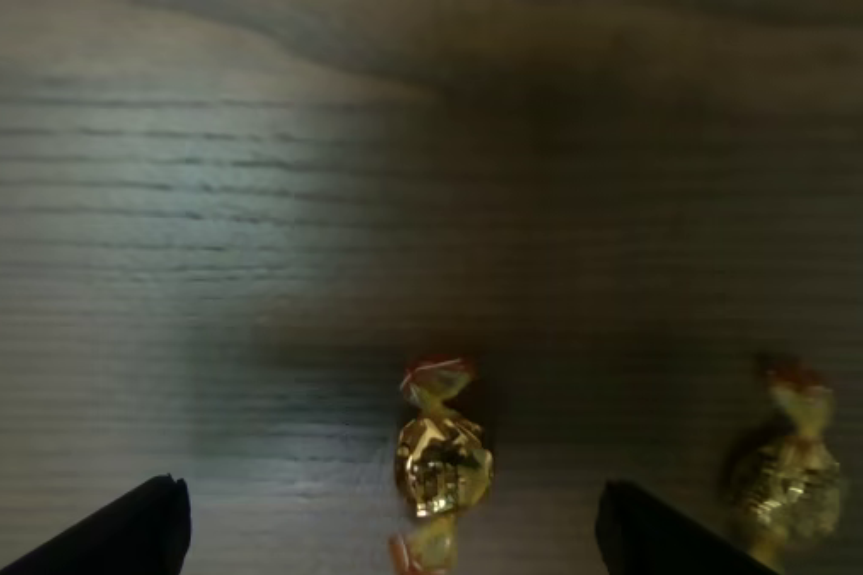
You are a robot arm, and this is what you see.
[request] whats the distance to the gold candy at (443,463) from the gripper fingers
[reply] 2.2 centimetres
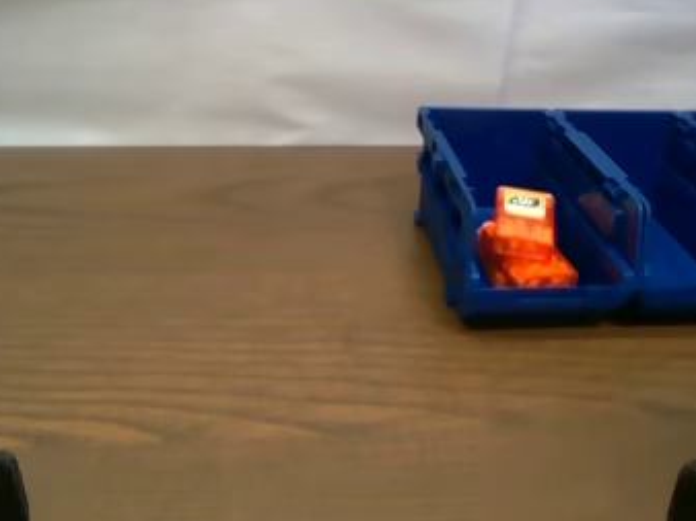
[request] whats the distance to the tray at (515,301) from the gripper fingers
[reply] 29.3 centimetres
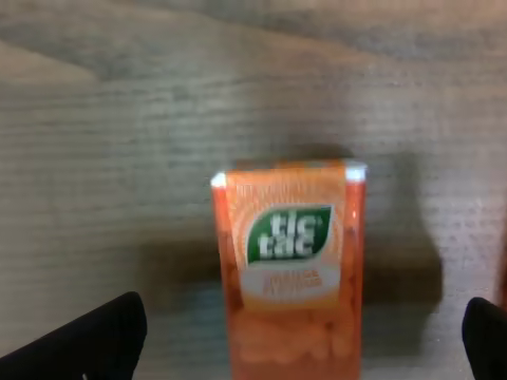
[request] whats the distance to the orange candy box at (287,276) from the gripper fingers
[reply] 1.7 centimetres
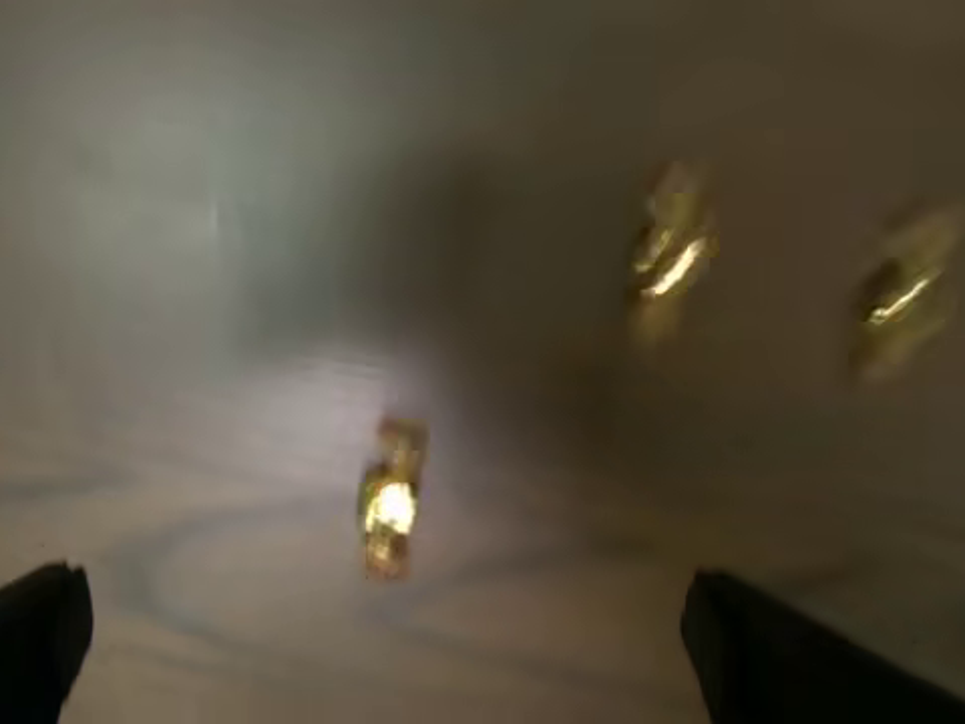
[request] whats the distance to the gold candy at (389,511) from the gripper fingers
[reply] 14.2 centimetres
